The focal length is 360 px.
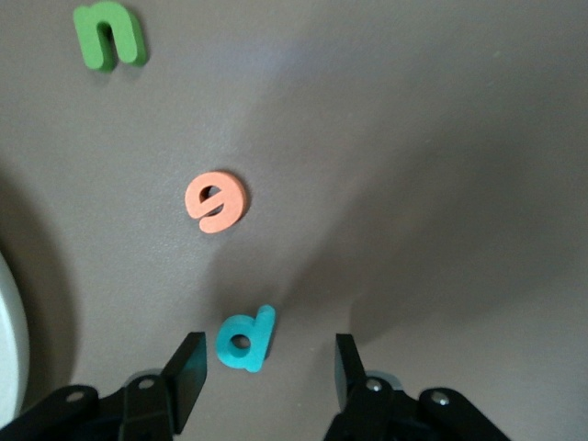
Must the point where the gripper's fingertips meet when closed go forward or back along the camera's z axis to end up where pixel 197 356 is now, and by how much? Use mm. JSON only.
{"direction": "back", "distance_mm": 19}

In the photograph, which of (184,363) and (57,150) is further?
(57,150)

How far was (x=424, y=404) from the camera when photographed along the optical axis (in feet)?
0.339

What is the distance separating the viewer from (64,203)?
167 mm

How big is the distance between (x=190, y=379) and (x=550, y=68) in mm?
193

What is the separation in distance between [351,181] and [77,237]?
0.133m

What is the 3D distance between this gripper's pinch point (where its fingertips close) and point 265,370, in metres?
0.020

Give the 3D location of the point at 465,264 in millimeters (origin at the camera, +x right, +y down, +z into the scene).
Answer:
(78, 19, 163)

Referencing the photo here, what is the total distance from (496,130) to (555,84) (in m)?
0.030

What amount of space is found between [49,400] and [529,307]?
0.194 meters

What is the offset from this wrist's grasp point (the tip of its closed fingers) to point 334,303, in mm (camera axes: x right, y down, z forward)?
(29, -21, 6)

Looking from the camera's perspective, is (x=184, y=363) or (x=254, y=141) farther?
(x=254, y=141)

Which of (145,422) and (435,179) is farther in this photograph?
(435,179)

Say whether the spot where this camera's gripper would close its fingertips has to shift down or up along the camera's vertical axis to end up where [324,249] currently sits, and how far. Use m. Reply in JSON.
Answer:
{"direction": "up", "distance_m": 0.047}

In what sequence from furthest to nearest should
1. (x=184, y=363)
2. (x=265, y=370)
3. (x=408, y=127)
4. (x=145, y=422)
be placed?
(x=265, y=370), (x=408, y=127), (x=184, y=363), (x=145, y=422)

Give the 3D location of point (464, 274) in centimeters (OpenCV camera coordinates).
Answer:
(7.8, 2.4, 16.4)

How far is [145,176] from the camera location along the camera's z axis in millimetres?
163

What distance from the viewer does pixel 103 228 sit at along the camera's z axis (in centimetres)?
16.8

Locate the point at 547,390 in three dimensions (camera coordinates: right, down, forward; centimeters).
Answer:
(12.3, 8.3, 17.3)

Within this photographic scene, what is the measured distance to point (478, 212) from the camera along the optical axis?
0.159 metres

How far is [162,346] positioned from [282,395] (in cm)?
6.5

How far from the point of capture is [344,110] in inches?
6.07

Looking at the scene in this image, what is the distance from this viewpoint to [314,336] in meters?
0.173

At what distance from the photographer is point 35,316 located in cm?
17.8

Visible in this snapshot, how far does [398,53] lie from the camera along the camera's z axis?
149 millimetres

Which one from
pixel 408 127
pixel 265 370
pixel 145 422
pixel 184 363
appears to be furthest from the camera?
pixel 265 370

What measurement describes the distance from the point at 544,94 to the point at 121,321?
0.722 ft
